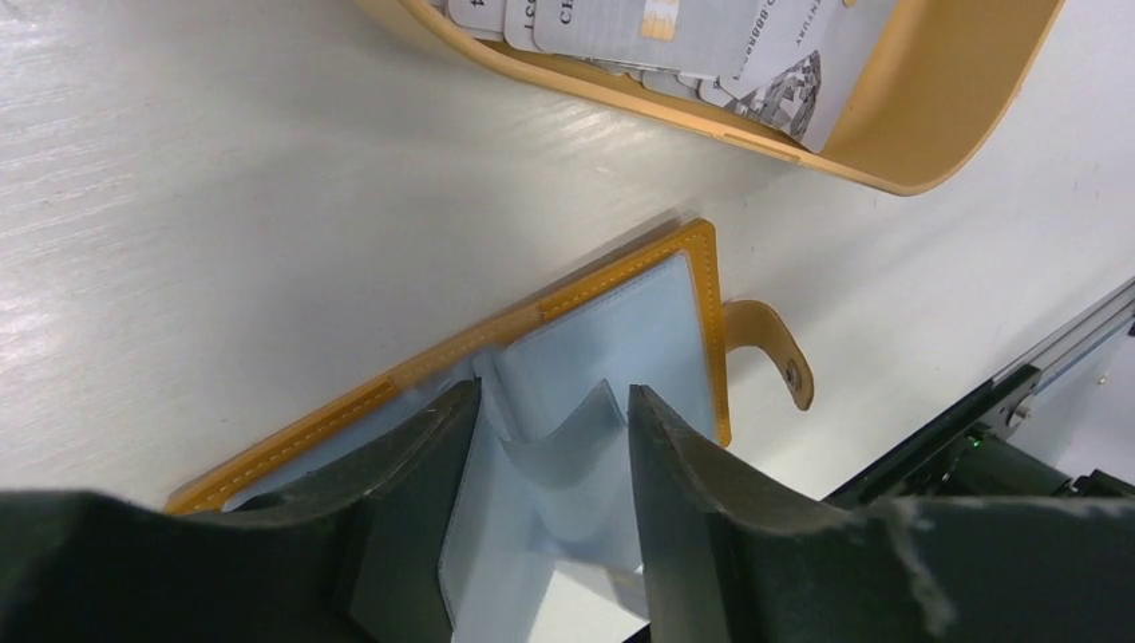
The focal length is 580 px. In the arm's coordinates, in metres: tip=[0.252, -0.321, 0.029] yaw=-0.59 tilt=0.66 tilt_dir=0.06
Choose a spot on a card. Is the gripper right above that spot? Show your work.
Card: at (668, 34)
Where the gripper would land: (535, 370)
Offset right in the picture ~ 0.026 m
Offset up in the picture ~ 0.082 m
Picture right, in the arm's axes = (cos(yaw), sin(yaw)) = (cos(-0.59), sin(-0.59)) = (0.831, -0.556)
Picture up, in the arm's axes = (-sin(yaw), cos(yaw)) = (0.556, 0.831)
Move = offset right * picture right + offset up * picture up = 0.026 * (0.831, -0.556) + 0.082 * (0.556, 0.831) = (0.067, 0.054) m
Goal = tip + move = (0.252, -0.321) + (0.067, 0.054) = (0.319, -0.267) m
Distance to move = sqrt(0.067**2 + 0.054**2) = 0.086 m
Lined up (within 0.02 m)? 0.086 >= 0.02, so no
